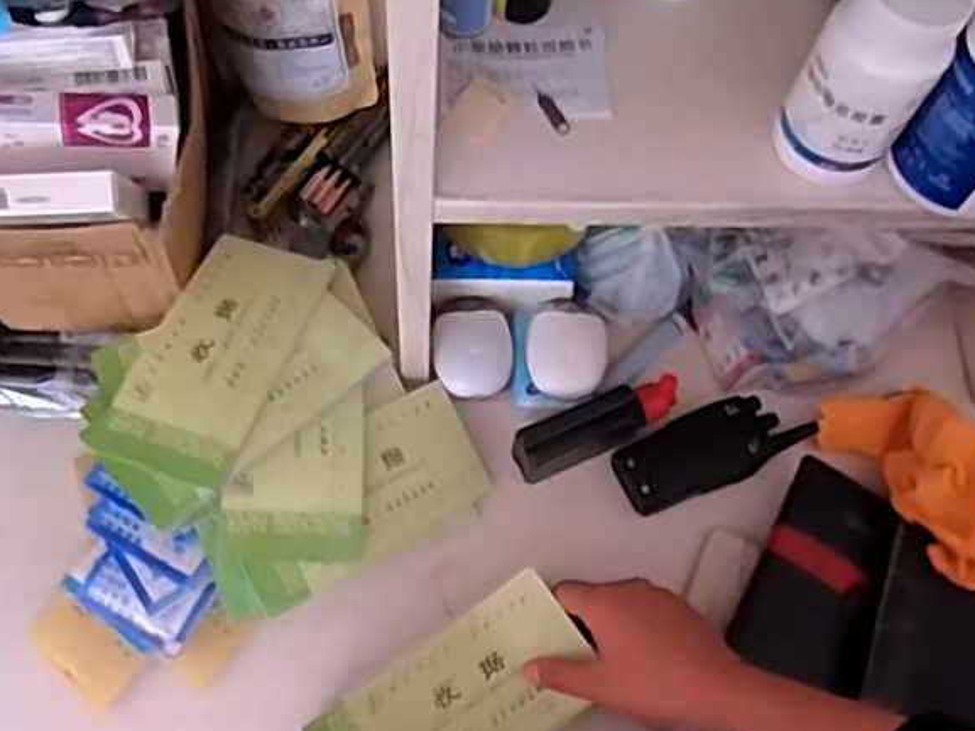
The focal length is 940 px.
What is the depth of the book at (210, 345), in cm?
59.9
